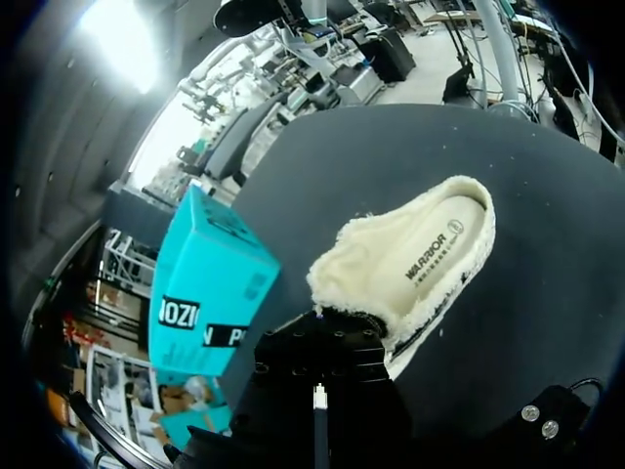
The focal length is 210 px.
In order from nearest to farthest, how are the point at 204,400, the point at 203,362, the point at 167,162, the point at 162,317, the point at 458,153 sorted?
the point at 458,153 < the point at 162,317 < the point at 203,362 < the point at 204,400 < the point at 167,162

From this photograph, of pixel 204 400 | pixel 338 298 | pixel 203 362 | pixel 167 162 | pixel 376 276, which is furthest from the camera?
pixel 167 162

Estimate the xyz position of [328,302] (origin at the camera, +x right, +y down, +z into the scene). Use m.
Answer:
(0.006, 0.034, 0.109)

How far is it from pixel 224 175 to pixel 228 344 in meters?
1.042

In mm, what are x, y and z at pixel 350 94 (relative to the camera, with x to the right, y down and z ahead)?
(290, -1341, 1537)

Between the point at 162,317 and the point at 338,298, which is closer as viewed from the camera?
the point at 338,298

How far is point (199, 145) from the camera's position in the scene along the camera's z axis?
3.743m

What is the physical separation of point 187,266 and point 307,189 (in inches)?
9.71

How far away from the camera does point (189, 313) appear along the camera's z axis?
25.0 cm

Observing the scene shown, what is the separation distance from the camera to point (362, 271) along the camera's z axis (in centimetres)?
13.4

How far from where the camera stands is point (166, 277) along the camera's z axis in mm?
495

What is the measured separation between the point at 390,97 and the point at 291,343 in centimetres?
210.8

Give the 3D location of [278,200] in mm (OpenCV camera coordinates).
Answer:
(-84, -84, 427)

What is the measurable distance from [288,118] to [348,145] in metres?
1.053

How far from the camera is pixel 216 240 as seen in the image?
0.810 feet

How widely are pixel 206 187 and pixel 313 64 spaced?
1572mm

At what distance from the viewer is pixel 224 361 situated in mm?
318

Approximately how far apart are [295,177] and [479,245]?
14.82 inches

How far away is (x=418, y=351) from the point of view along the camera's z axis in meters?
0.157

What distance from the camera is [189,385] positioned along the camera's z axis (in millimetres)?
1211

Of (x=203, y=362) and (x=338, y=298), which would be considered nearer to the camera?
(x=338, y=298)

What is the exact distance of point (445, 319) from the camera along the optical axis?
15.4 cm

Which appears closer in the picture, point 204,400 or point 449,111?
point 449,111
